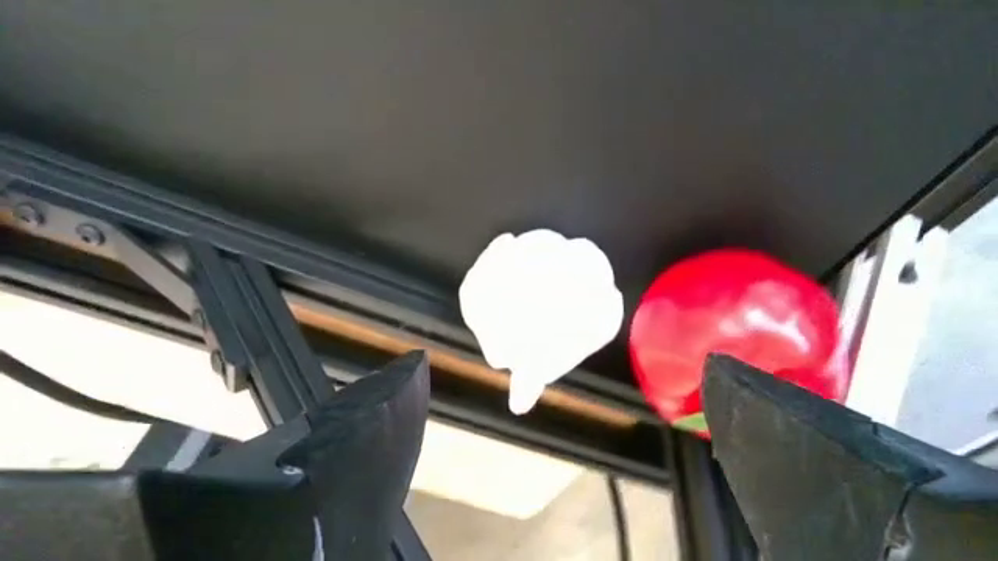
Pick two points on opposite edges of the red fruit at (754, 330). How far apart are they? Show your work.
Physical size ≈ 6.5 cm
Opposite edges: (634, 363), (836, 309)
Size in pixels = sqrt((836 - 634)^2 + (363 - 309)^2) = 209 px
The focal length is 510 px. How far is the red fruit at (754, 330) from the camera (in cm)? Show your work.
Distance = focal length * physical size / size in pixels = 510 * 6.5 / 209 = 15.9 cm
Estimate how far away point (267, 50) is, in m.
0.162
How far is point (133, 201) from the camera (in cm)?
19.2
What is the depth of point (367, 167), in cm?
18.7
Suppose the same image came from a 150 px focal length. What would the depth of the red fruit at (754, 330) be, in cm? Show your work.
Distance = focal length * physical size / size in pixels = 150 * 6.5 / 209 = 4.7 cm
